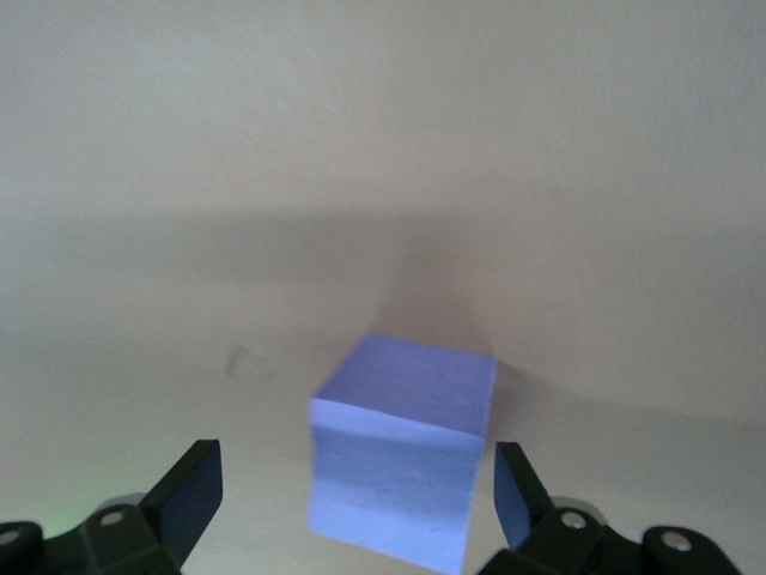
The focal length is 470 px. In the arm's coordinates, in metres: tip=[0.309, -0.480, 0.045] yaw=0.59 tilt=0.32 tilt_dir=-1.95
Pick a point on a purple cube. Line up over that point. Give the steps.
Purple cube: at (401, 460)
Where the gripper would land: (357, 468)
Error right in the image ≈ 0.018 m
Error up in the image ≈ 0.011 m
Image right, in the arm's axes = (cos(yaw), sin(yaw)) = (cos(0.59), sin(0.59)) = (0.831, 0.556)
Image up, in the arm's axes = (-sin(yaw), cos(yaw)) = (-0.556, 0.831)
Move = error right × image right + error up × image up = 0.018 × (0.831, 0.556) + 0.011 × (-0.556, 0.831) = (0.009, 0.019) m
Target = tip + move = (0.309, -0.480) + (0.009, 0.019) = (0.318, -0.461) m
Length of the move = √(0.009² + 0.019²) = 0.021 m
Lined up before moving (within 0.02 m)? 0.021 ≥ 0.02, so no
